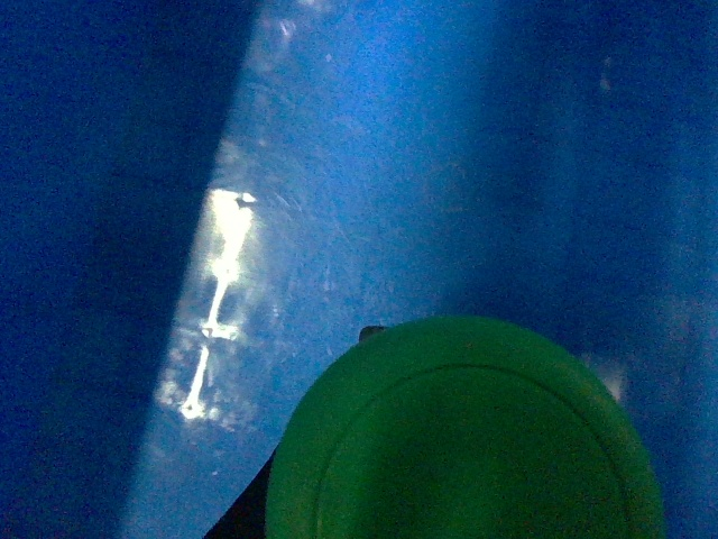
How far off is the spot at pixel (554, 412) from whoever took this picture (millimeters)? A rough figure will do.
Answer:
62
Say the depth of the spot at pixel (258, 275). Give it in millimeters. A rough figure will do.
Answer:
191
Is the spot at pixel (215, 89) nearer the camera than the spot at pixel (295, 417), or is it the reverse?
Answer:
spot at pixel (295, 417)
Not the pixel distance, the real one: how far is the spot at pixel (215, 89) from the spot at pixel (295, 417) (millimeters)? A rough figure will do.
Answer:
180
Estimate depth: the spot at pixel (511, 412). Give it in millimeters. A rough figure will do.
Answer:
62
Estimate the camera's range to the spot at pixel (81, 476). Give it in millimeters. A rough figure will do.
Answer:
176
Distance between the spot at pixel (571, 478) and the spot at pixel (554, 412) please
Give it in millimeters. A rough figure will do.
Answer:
9
